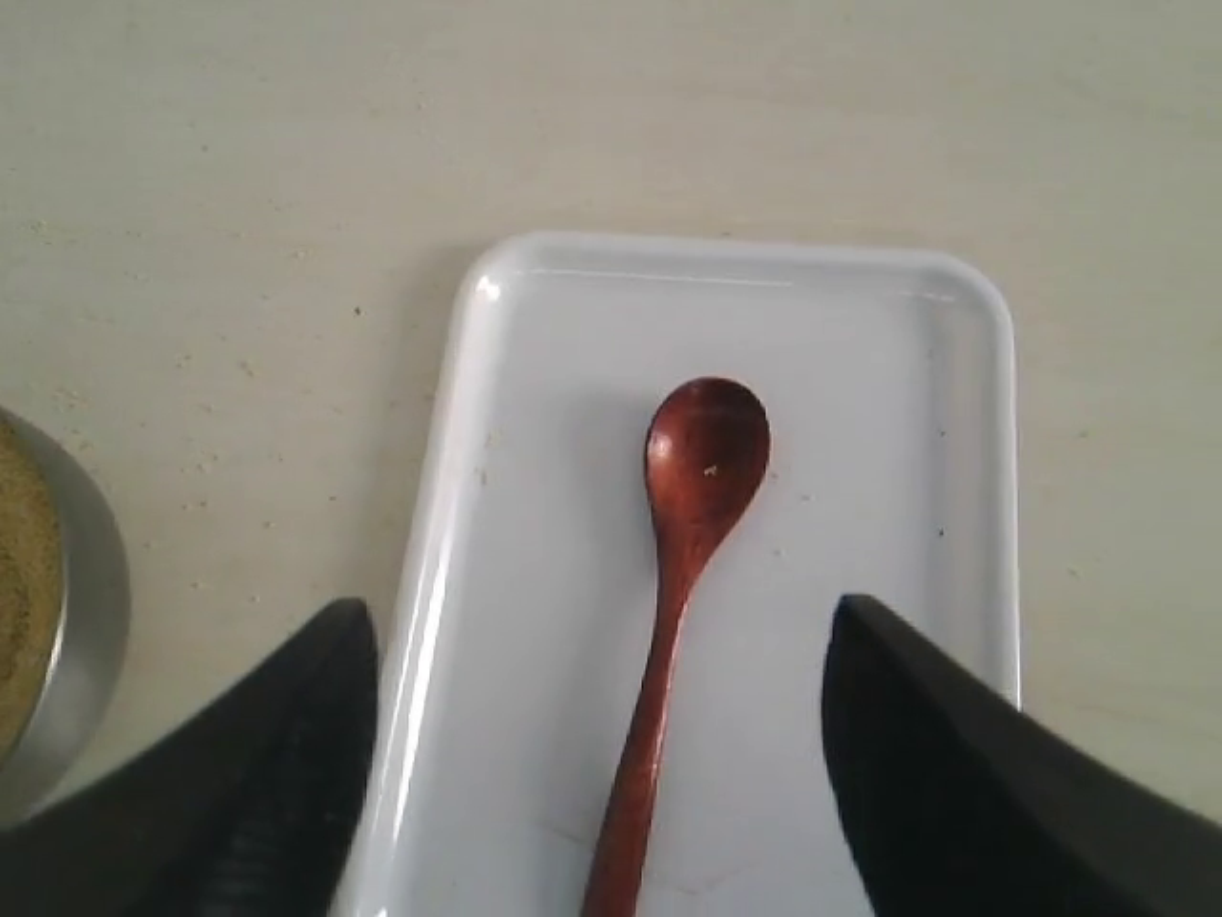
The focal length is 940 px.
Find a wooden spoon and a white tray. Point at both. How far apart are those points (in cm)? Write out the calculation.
Wooden spoon: at (695, 476), depth: about 31.4 cm
White tray: at (554, 383), depth: about 34.3 cm
Gap across the image: about 5.9 cm
Depth gap = 34.3 - 31.4 = 2.9 cm
Total distance = sqrt(gap across the image^2 + depth gap^2) = sqrt(5.9^2 + 2.9^2) = 6.6 cm
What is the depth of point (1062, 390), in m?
0.32
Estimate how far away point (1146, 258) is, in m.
0.34
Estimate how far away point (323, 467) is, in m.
0.34
